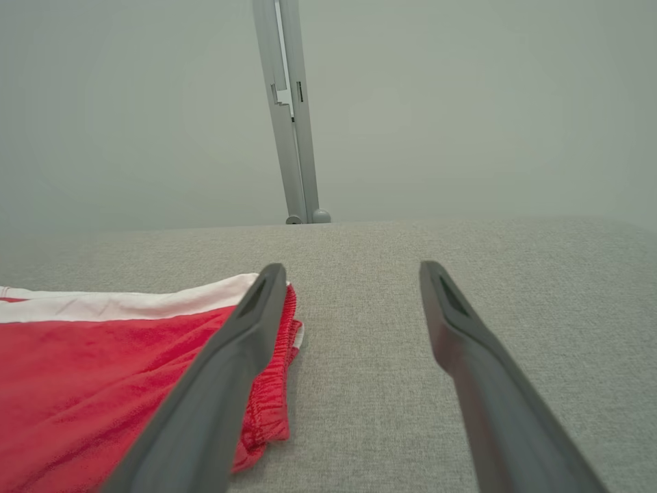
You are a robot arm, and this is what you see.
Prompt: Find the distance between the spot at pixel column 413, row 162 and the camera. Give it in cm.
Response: Roughly 67.9 cm

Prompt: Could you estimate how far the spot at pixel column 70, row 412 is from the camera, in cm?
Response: Roughly 18.9 cm

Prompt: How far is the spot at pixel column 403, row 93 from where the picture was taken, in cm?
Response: Roughly 61.6 cm

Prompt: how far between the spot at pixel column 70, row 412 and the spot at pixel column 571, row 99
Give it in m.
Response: Roughly 0.797 m

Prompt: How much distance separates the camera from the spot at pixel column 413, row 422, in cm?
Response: Roughly 19.6 cm

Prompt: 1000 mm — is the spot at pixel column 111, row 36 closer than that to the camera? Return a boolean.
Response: True

